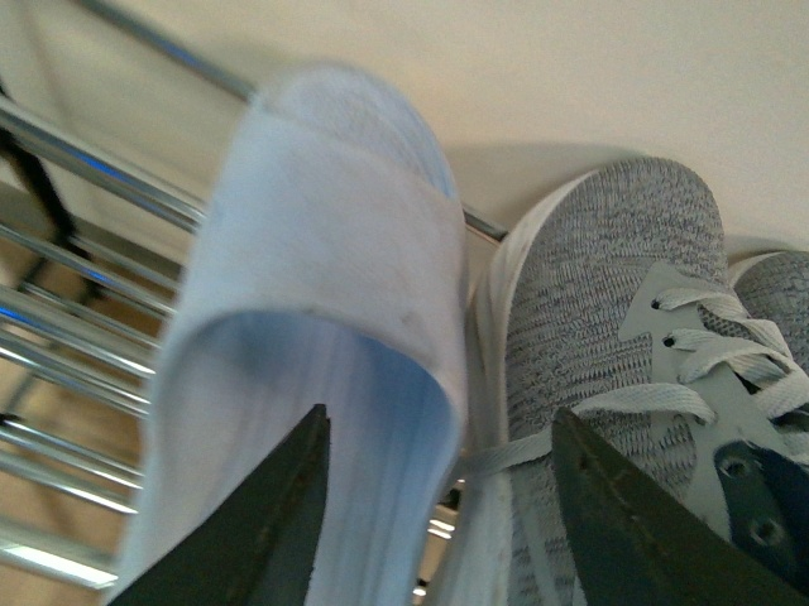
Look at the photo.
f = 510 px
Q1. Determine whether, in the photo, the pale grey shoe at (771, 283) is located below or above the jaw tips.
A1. The pale grey shoe at (771, 283) appears above the jaw tips in the photo.

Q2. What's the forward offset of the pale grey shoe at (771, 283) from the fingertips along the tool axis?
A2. Estimated 4.8 in.

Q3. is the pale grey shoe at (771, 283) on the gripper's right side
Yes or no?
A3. Yes

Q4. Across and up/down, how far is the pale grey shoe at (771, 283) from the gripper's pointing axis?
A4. You'd move 6.1 in right and 1.2 in down.

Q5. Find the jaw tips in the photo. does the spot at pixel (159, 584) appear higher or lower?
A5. The spot at pixel (159, 584) is lower in the photo.

